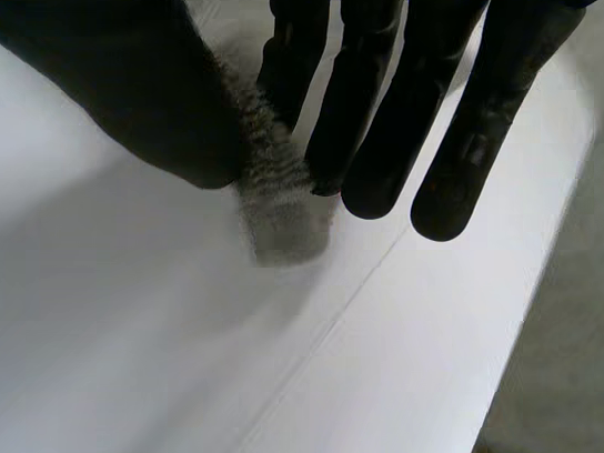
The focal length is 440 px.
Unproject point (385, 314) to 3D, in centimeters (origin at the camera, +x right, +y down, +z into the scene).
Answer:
(5.0, 5.2, 25.9)

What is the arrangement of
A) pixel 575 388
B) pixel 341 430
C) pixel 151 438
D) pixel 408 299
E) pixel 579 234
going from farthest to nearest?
pixel 575 388
pixel 579 234
pixel 408 299
pixel 341 430
pixel 151 438

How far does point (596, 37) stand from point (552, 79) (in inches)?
4.39

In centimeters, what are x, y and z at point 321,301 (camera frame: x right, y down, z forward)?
(1.1, 4.0, 23.6)

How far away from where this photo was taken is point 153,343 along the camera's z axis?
185mm

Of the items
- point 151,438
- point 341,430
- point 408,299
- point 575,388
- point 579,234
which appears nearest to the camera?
point 151,438

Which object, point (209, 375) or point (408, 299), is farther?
point (408, 299)

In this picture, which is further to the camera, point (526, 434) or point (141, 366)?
point (526, 434)

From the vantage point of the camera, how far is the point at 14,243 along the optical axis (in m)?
0.168

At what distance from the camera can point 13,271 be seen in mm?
165

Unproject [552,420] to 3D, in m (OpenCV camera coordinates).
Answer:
(0.587, 0.455, 1.009)

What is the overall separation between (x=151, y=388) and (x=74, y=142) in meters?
0.109

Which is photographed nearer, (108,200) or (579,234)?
(108,200)

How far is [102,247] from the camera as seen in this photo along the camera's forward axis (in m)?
0.184

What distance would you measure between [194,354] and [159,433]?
34mm

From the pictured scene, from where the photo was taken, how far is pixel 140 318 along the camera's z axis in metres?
0.185

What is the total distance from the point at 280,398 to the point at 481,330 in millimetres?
167

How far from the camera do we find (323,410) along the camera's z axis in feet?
0.720

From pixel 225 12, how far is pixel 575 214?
67.7cm

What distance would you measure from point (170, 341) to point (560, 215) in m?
0.391

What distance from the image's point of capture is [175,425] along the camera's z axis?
0.592ft

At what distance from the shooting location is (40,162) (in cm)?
17.9

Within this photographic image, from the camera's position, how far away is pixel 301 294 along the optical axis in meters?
0.231
